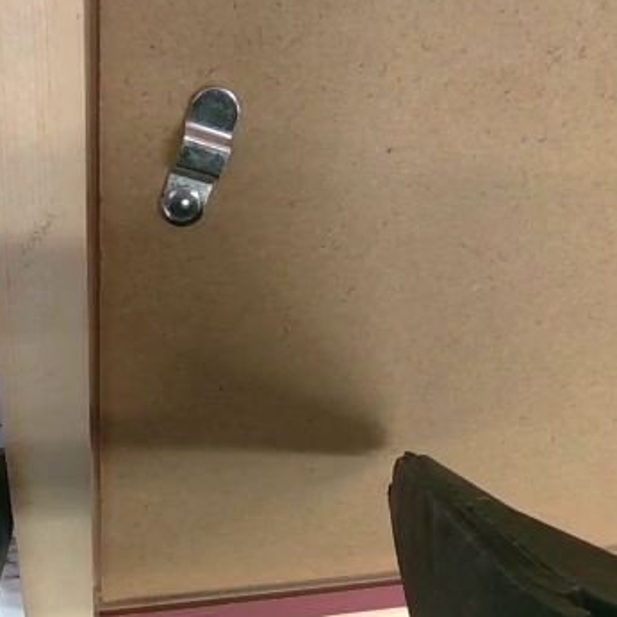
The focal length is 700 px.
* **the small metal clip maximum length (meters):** 0.025
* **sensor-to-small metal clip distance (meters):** 0.120
